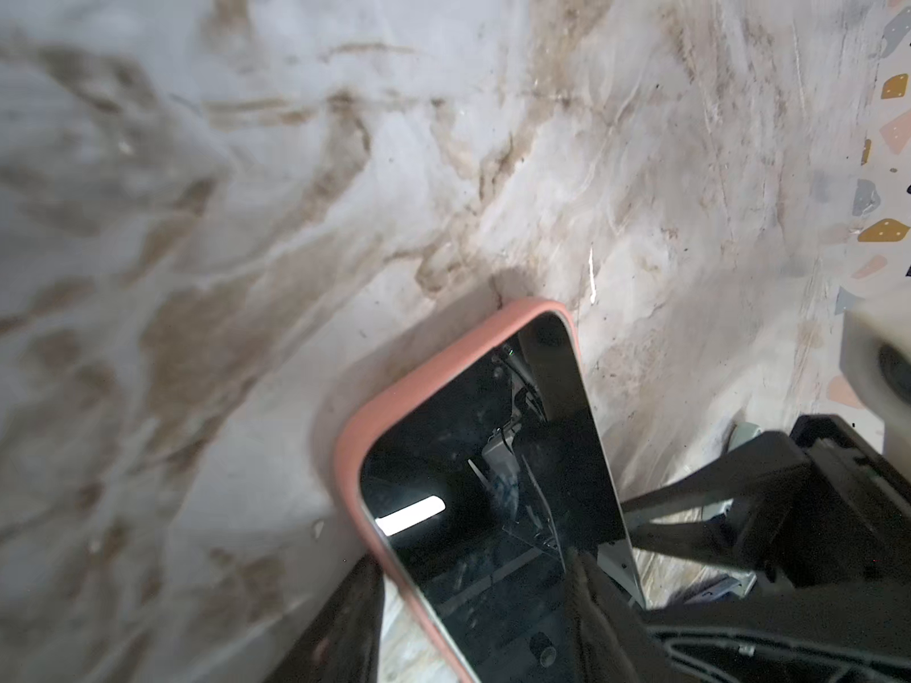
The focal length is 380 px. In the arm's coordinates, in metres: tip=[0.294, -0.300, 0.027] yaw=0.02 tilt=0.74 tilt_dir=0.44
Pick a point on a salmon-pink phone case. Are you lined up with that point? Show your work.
Salmon-pink phone case: pixel (378, 416)
Spot straight below the gripper: (459, 569)
Offset right in the image ≈ -0.018 m
Offset up in the image ≈ 0.040 m
Image right, in the arm's axes = (cos(yaw), sin(yaw)) = (cos(0.02), sin(0.02)) = (1.000, 0.020)
Image up, in the arm's axes = (-sin(yaw), cos(yaw)) = (-0.020, 1.000)
Move = offset right × image right + offset up × image up = -0.018 × (1.000, 0.020) + 0.040 × (-0.020, 1.000) = (-0.019, 0.040) m
Goal = tip + move = (0.294, -0.300) + (-0.019, 0.040) = (0.275, -0.260) m
Length of the move = √((-0.019)² + 0.040²) = 0.044 m
Lined up (within 0.02 m)? 0.044 ≥ 0.02, so no
